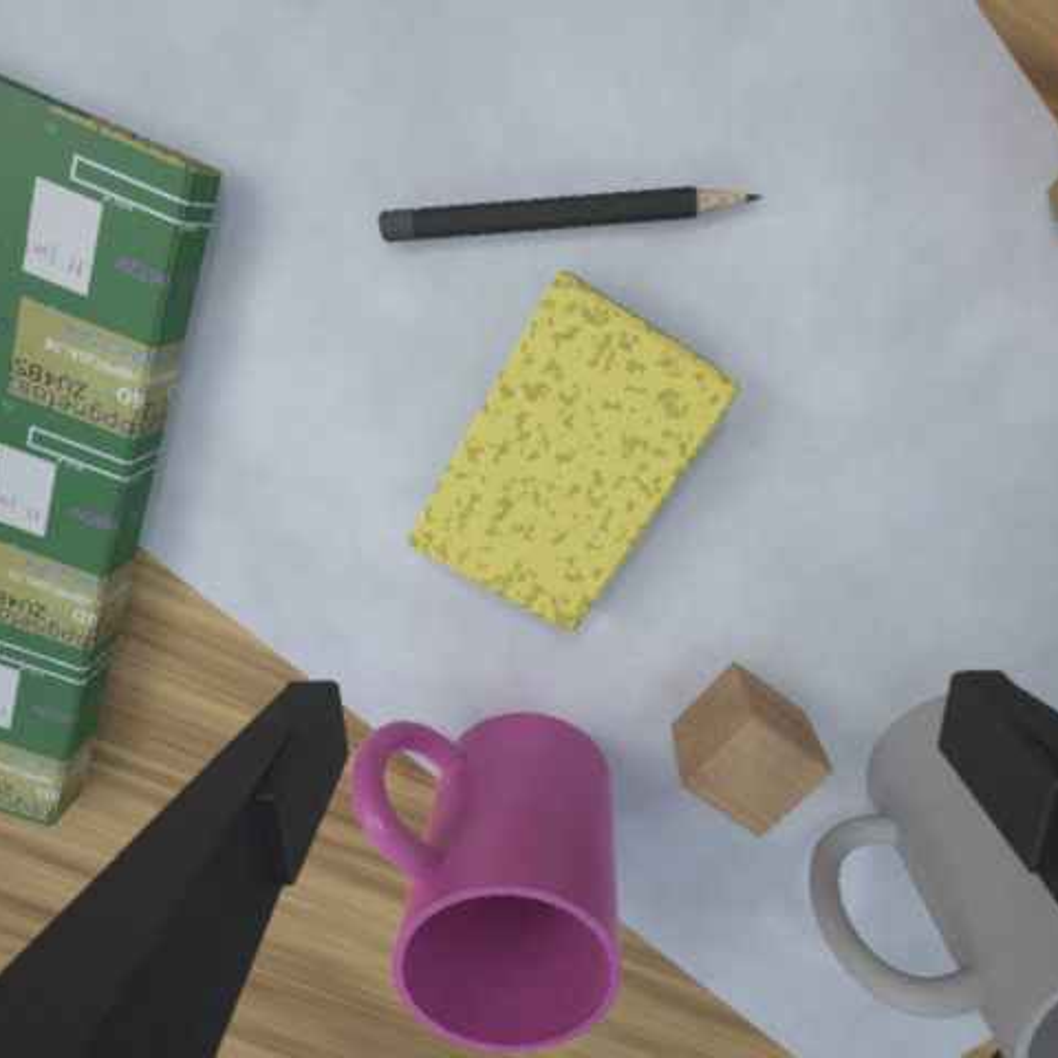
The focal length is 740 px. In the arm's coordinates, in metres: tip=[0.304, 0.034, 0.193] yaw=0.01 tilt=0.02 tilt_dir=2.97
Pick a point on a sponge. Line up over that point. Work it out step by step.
Sponge: pixel (571, 455)
Where the gripper would land: (611, 466)
Error right in the picture ≈ -0.012 m
Error up in the picture ≈ 0.004 m
Picture right, in the arm's axes = (cos(yaw), sin(yaw)) = (cos(0.01), sin(0.01)) = (1.000, 0.010)
Picture up, in the arm's axes = (-sin(yaw), cos(yaw)) = (-0.010, 1.000)
Move = error right * picture right + error up * picture up = -0.012 * (1.000, 0.010) + 0.004 * (-0.010, 1.000) = (-0.012, 0.004) m
New position = tip + move = (0.304, 0.034) + (-0.012, 0.004) = (0.292, 0.038) m
Distance to move = sqrt((-0.012)^2 + 0.004^2) = 0.013 m
Lined up already (within 0.02 m)? 0.013 < 0.02, so yes
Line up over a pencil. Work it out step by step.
Pencil: pixel (556, 212)
Where the gripper would land: (611, 466)
Error right in the picture ≈ -0.015 m
Error up in the picture ≈ 0.071 m
Picture right, in the arm's axes = (cos(yaw), sin(yaw)) = (cos(0.01), sin(0.01)) = (1.000, 0.010)
Picture up, in the arm's axes = (-sin(yaw), cos(yaw)) = (-0.010, 1.000)
Move = error right * picture right + error up * picture up = -0.015 * (1.000, 0.010) + 0.071 * (-0.010, 1.000) = (-0.016, 0.071) m
New position = tip + move = (0.304, 0.034) + (-0.016, 0.071) = (0.288, 0.105) m
Distance to move = sqrt((-0.016)^2 + 0.071^2) = 0.073 m
Lined up already (within 0.02 m)? 0.073 >= 0.02, so no
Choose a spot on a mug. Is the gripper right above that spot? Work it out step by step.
Mug: pixel (501, 838)
Where the gripper would land: (611, 466)
Error right in the picture ≈ -0.033 m
Error up in the picture ≈ -0.104 m
Picture right, in the arm's axes = (cos(yaw), sin(yaw)) = (cos(0.01), sin(0.01)) = (1.000, 0.010)
Picture up, in the arm's axes = (-sin(yaw), cos(yaw)) = (-0.010, 1.000)
Move = error right * picture right + error up * picture up = -0.033 * (1.000, 0.010) + (-0.104) * (-0.010, 1.000) = (-0.032, -0.104) m
New position = tip + move = (0.304, 0.034) + (-0.032, -0.104) = (0.272, -0.070) m
Distance to move = sqrt((-0.032)^2 + (-0.104)^2) = 0.109 m
Lined up (within 0.02 m)? 0.109 >= 0.02, so no
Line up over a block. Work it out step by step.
Block: pixel (748, 750)
Where the gripper would land: (611, 466)
Error right in the picture ≈ 0.046 m
Error up in the picture ≈ -0.094 m
Picture right, in the arm's axes = (cos(yaw), sin(yaw)) = (cos(0.01), sin(0.01)) = (1.000, 0.010)
Picture up, in the arm's axes = (-sin(yaw), cos(yaw)) = (-0.010, 1.000)
Move = error right * picture right + error up * picture up = 0.046 * (1.000, 0.010) + (-0.094) * (-0.010, 1.000) = (0.047, -0.094) m
New position = tip + move = (0.304, 0.034) + (0.047, -0.094) = (0.351, -0.060) m
Distance to move = sqrt(0.047^2 + (-0.094)^2) = 0.105 m
Lined up already (within 0.02 m)? 0.105 >= 0.02, so no
